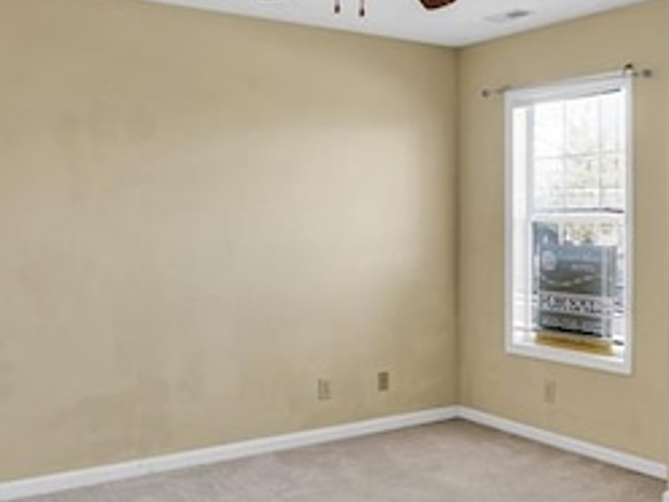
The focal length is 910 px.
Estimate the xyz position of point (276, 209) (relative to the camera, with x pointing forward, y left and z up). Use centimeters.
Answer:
(537, 32, 25)

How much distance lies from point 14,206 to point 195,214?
0.91 meters

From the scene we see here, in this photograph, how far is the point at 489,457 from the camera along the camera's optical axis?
16.6ft

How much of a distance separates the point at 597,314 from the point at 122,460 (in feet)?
8.86

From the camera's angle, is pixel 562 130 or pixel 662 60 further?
pixel 562 130

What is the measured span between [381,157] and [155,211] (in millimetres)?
1494

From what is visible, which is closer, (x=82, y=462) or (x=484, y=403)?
(x=82, y=462)

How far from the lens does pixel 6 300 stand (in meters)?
4.66

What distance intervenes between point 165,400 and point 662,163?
292cm

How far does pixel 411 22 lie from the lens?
527 cm

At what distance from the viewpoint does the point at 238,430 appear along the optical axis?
17.3 ft

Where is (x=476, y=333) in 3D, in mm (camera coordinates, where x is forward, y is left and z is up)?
(5916, -943, -539)

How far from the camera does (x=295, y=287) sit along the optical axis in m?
5.44

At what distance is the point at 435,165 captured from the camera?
5.96 m

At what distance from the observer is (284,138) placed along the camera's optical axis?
5.39 m

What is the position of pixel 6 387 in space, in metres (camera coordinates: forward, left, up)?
(4.66, 1.54, -0.65)

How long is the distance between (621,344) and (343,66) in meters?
2.35

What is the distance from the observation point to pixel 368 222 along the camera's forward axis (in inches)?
225

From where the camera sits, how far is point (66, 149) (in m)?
4.76

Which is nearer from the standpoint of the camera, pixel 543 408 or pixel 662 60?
pixel 662 60

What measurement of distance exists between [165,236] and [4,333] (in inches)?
35.9
